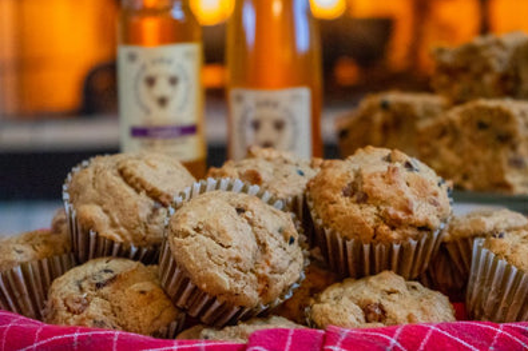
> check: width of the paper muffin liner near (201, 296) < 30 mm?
No
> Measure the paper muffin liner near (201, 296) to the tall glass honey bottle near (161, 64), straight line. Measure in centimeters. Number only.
24
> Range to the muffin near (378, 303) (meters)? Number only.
0.52
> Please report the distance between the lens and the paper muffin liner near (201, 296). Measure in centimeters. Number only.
52
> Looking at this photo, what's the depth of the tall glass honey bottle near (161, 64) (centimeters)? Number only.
72
